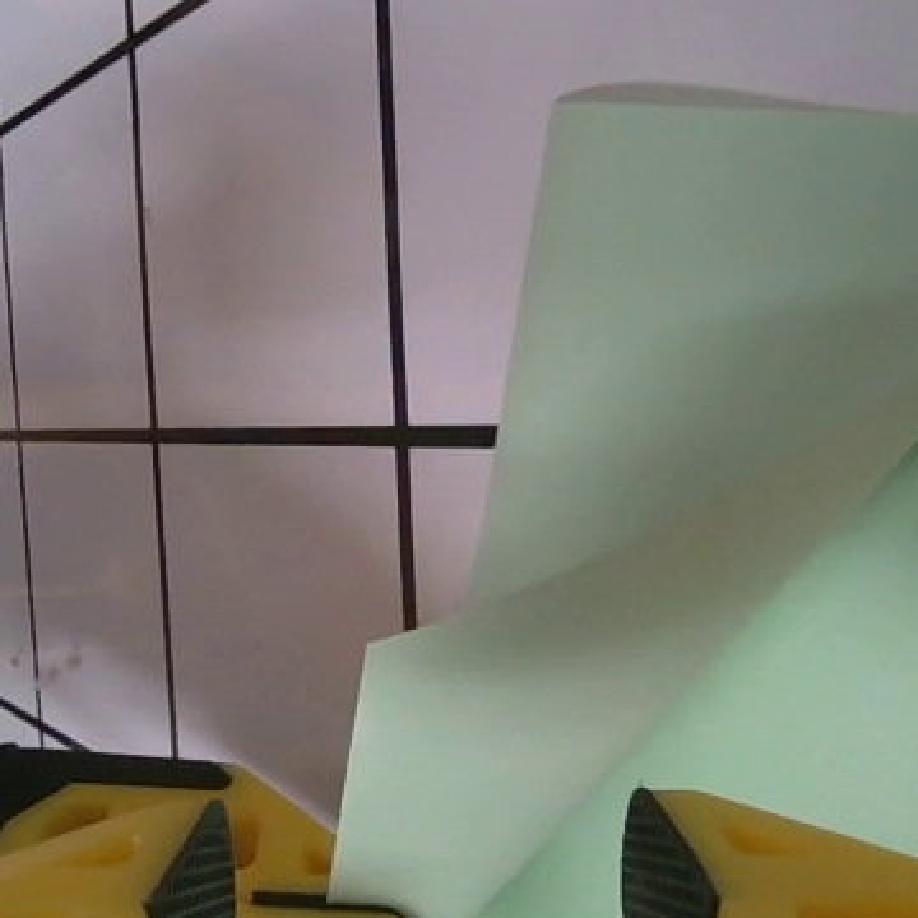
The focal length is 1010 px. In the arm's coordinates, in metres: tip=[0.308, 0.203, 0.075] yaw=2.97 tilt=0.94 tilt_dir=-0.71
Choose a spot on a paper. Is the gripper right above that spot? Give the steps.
Paper: pixel (909, 659)
Where the gripper would land: (787, 719)
Error right in the picture ≈ 0.017 m
Error up in the picture ≈ 0.010 m
Picture right, in the arm's axes = (cos(yaw), sin(yaw)) = (cos(2.97), sin(2.97)) = (-0.985, 0.171)
Picture up, in the arm's axes = (-sin(yaw), cos(yaw)) = (-0.171, -0.985)
Move = error right * picture right + error up * picture up = 0.017 * (-0.985, 0.171) + 0.010 * (-0.171, -0.985) = (-0.018, -0.007) m
Goal = tip + move = (0.308, 0.203) + (-0.018, -0.007) = (0.290, 0.196) m
Length of the move = sqrt((-0.018)^2 + (-0.007)^2) = 0.019 m
Lined up (within 0.02 m)? 0.019 < 0.02, so yes
